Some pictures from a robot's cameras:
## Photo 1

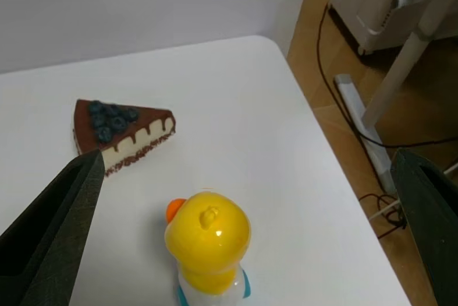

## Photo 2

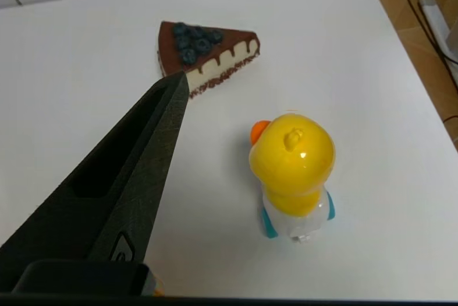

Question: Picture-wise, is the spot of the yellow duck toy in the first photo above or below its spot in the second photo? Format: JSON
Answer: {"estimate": "below"}

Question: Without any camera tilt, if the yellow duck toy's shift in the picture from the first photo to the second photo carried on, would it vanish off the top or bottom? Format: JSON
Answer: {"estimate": "top"}

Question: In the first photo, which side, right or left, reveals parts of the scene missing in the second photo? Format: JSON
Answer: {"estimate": "right"}

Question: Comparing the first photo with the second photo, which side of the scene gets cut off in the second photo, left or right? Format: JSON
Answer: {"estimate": "right"}

